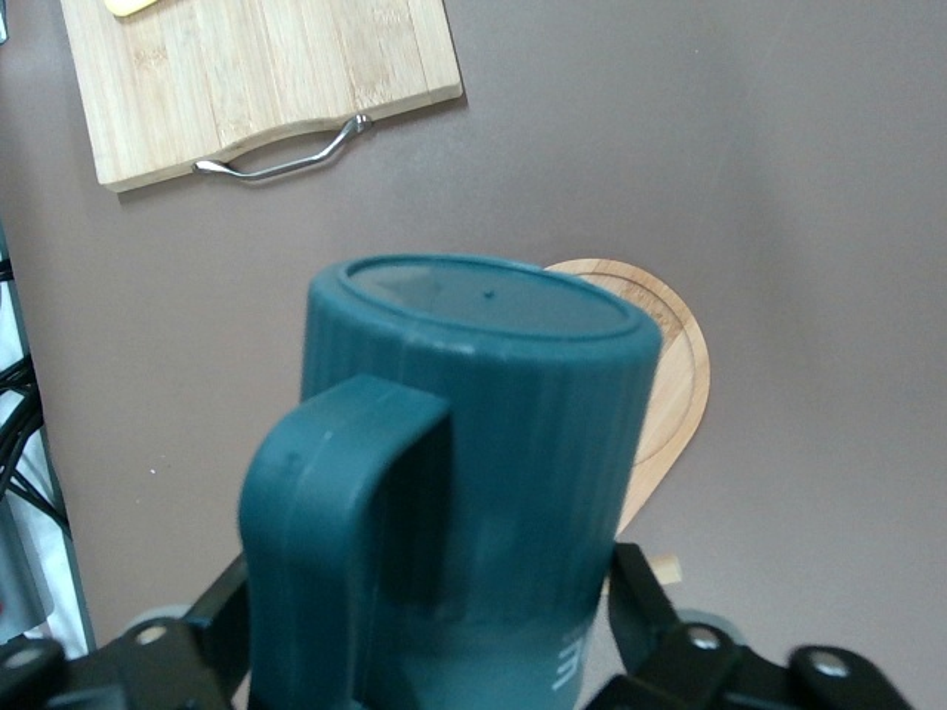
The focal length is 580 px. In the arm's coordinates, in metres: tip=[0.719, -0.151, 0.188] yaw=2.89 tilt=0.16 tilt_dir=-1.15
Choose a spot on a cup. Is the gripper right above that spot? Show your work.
Cup: pixel (432, 503)
Going straight down, the gripper lands at: (442, 578)
Offset right in the image: about 0.010 m
Offset up in the image: about 0.035 m
Image right, in the arm's axes = (cos(yaw), sin(yaw)) = (cos(2.89), sin(2.89)) = (-0.969, 0.249)
Image up, in the arm's axes = (-sin(yaw), cos(yaw)) = (-0.249, -0.969)
Move = offset right * image right + offset up * image up = 0.010 * (-0.969, 0.249) + 0.035 * (-0.249, -0.969) = (-0.018, -0.031) m
Goal = tip + move = (0.719, -0.151) + (-0.018, -0.031) = (0.701, -0.182) m
Distance to move = sqrt((-0.018)^2 + (-0.031)^2) = 0.036 m
Lined up (within 0.02 m)? 0.036 >= 0.02, so no
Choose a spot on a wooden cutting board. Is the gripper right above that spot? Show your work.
Wooden cutting board: pixel (185, 80)
Going straight down, the gripper lands at: (442, 578)
Offset right in the image: about -0.188 m
Offset up in the image: about 0.251 m
Image right, in the arm's axes = (cos(yaw), sin(yaw)) = (cos(2.89), sin(2.89)) = (-0.969, 0.249)
Image up, in the arm's axes = (-sin(yaw), cos(yaw)) = (-0.249, -0.969)
Move = offset right * image right + offset up * image up = -0.188 * (-0.969, 0.249) + 0.251 * (-0.249, -0.969) = (0.120, -0.290) m
Goal = tip + move = (0.719, -0.151) + (0.120, -0.290) = (0.839, -0.441) m
Distance to move = sqrt(0.120^2 + (-0.290)^2) = 0.314 m
Lined up (within 0.02 m)? 0.314 >= 0.02, so no
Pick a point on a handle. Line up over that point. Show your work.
Handle: pixel (360, 122)
Going straight down, the gripper lands at: (442, 578)
Offset right in the image: about -0.077 m
Offset up in the image: about 0.220 m
Image right, in the arm's axes = (cos(yaw), sin(yaw)) = (cos(2.89), sin(2.89)) = (-0.969, 0.249)
Image up, in the arm's axes = (-sin(yaw), cos(yaw)) = (-0.249, -0.969)
Move = offset right * image right + offset up * image up = -0.077 * (-0.969, 0.249) + 0.220 * (-0.249, -0.969) = (0.020, -0.232) m
Goal = tip + move = (0.719, -0.151) + (0.020, -0.232) = (0.739, -0.383) m
Distance to move = sqrt(0.020^2 + (-0.232)^2) = 0.233 m
Lined up before the move (within 0.02 m)? 0.233 >= 0.02, so no
